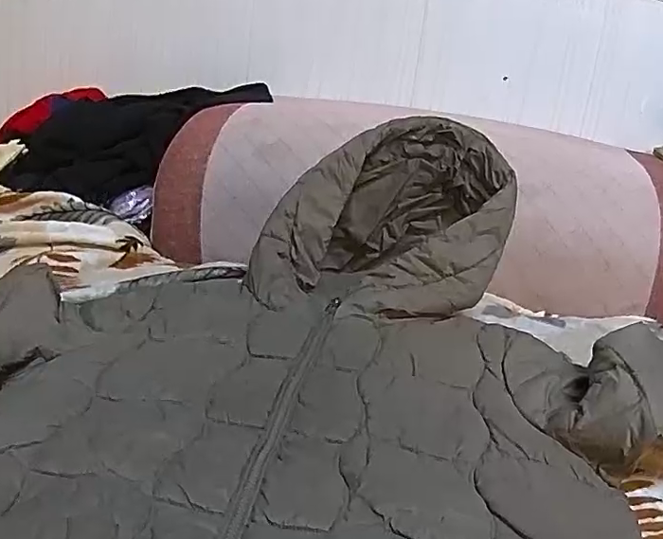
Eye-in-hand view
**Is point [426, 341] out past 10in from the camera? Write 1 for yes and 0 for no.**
1

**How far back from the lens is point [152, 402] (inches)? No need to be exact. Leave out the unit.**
17

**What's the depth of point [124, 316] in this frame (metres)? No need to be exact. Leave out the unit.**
0.57

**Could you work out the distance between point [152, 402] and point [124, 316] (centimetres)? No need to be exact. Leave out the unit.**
16

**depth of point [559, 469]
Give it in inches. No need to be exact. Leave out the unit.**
15

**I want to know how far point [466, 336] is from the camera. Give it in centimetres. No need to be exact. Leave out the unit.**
57

